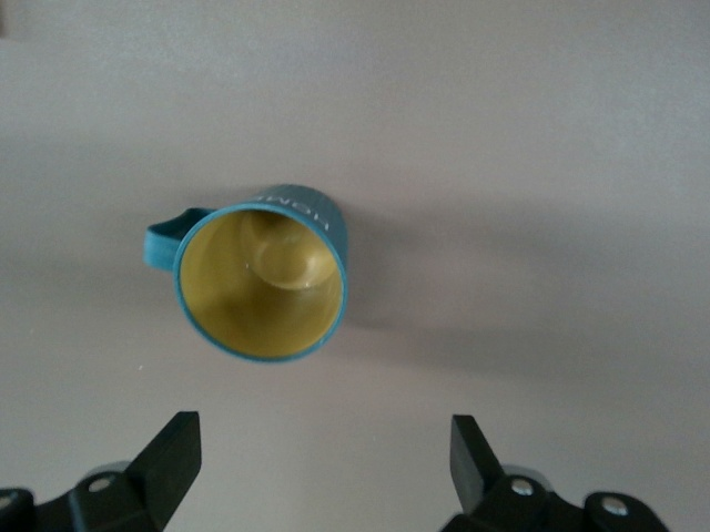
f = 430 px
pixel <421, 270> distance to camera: 12.0 in.
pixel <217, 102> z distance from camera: 10.6 in.
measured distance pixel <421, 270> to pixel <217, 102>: 6.8 in.
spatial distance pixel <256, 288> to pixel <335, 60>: 6.1 in.
